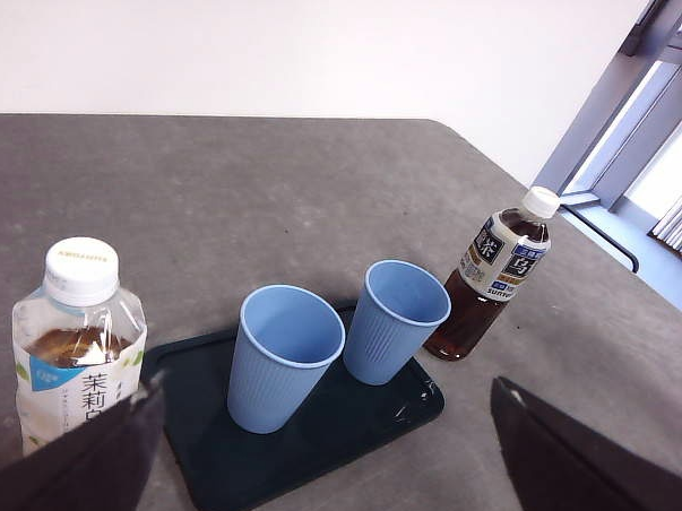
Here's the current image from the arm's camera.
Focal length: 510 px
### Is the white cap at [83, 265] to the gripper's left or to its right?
Going by the photo, left.

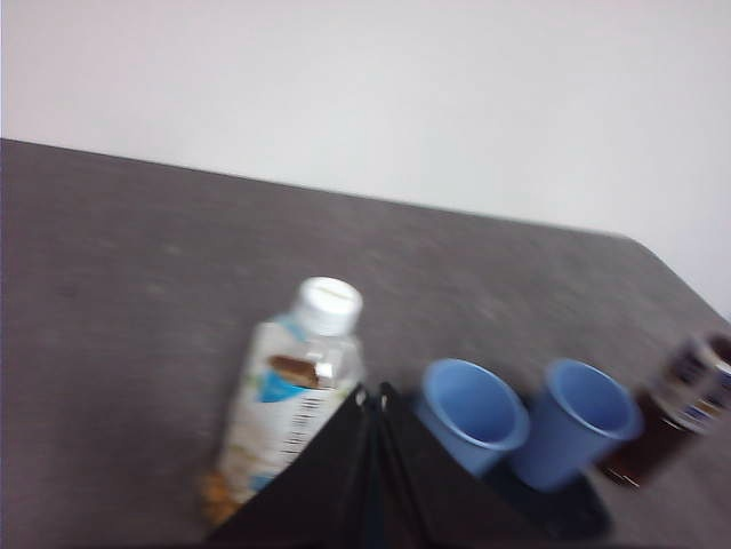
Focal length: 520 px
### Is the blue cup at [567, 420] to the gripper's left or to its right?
Going by the photo, right.

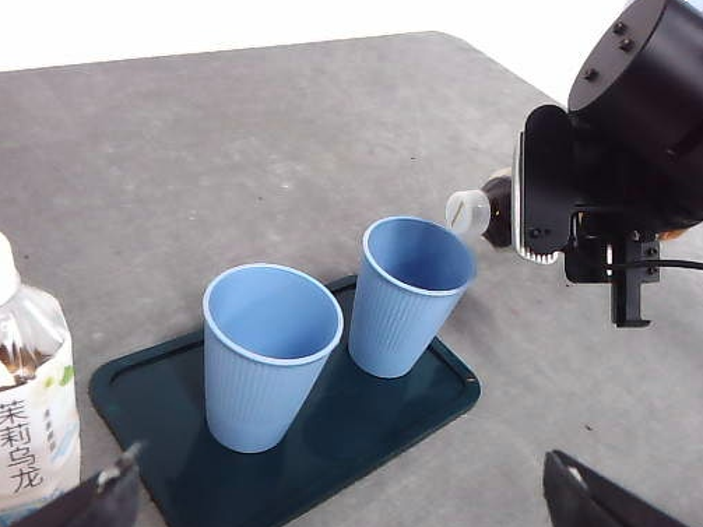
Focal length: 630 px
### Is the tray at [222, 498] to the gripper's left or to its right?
Going by the photo, left.

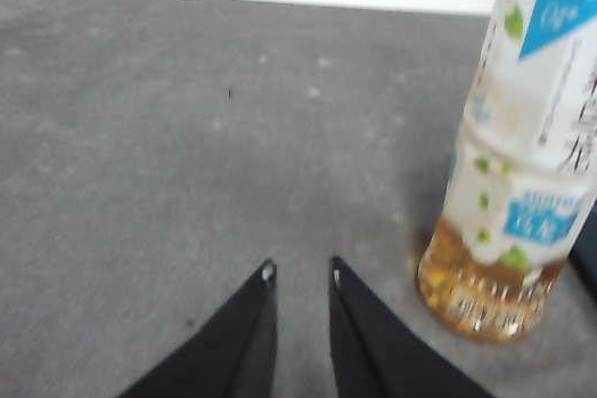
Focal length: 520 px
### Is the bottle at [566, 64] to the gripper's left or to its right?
Going by the photo, right.

